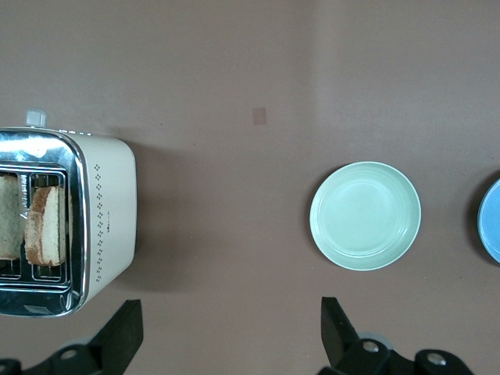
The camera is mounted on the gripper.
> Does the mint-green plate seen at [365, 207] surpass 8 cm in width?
Yes.
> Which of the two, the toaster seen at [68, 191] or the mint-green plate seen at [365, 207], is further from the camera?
The mint-green plate.
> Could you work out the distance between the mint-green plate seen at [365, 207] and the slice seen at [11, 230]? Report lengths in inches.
Roughly 21.4 in.
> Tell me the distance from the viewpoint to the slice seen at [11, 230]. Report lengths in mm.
Roughly 387 mm.
